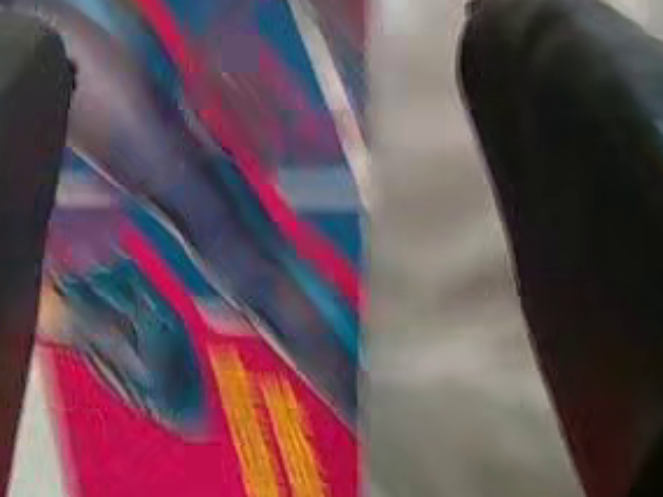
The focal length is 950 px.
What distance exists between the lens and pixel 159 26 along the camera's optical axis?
0.196m

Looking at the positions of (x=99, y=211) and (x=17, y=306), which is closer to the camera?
(x=17, y=306)

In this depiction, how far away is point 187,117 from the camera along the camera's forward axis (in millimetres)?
191

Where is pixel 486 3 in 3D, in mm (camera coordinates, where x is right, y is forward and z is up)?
(16, 96, 25)

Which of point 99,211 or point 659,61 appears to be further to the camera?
point 99,211

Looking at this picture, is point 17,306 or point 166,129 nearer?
point 17,306

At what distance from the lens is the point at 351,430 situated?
181 millimetres

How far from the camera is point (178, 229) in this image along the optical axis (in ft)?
0.614

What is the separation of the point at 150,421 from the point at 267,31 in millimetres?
82

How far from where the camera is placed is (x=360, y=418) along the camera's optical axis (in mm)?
182

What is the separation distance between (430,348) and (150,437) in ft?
0.189

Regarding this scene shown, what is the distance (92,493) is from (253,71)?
3.49 inches

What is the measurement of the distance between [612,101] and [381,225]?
0.422 feet

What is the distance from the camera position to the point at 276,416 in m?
0.181

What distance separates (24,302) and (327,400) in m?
0.106

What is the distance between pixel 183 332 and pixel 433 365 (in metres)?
0.050

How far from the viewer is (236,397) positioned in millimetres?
182

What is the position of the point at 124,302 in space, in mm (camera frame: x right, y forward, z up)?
(-41, 185, -11)

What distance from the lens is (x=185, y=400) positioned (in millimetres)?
181

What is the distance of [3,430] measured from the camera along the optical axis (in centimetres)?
7.6

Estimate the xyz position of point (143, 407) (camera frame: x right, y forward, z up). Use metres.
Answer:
(-0.037, 0.181, -0.030)
